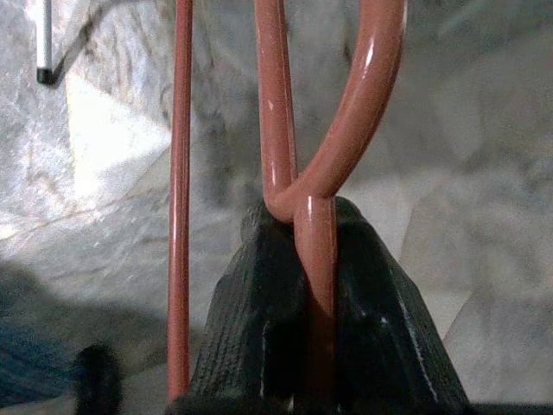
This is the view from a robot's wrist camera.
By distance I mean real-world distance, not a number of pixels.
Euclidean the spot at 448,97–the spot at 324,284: 0.881 m
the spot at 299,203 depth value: 0.065 m
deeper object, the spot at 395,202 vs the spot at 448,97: The spot at 448,97
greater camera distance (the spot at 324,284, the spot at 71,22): The spot at 71,22
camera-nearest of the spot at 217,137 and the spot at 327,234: The spot at 327,234
